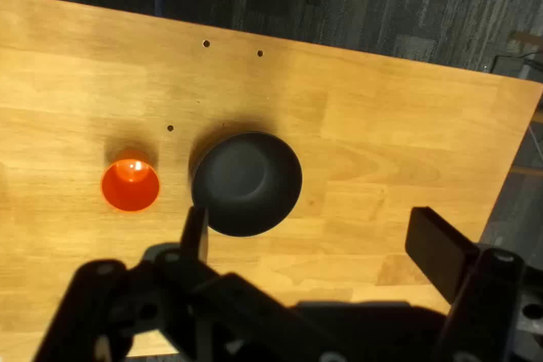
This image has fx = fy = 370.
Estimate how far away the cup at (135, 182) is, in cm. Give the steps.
True size ≈ 8.6 cm
Edges: (108, 166), (157, 196)
Apparent size = √((157 - 108)² + (196 - 166)²) = 57 px
Distance from the camera = focal length · true size / apparent size = 370 · 8.6 / 57 = 55.8 cm
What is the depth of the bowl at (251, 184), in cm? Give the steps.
True size ≈ 16.6 cm
Edges: (219, 142), (276, 225)
Apparent size = √((276 - 219)² + (225 - 142)²) = 101 px
Distance from the camera = focal length · true size / apparent size = 370 · 16.6 / 101 = 60.8 cm
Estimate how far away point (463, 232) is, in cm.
78.5
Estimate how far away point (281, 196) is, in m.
0.615
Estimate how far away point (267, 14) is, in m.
1.314
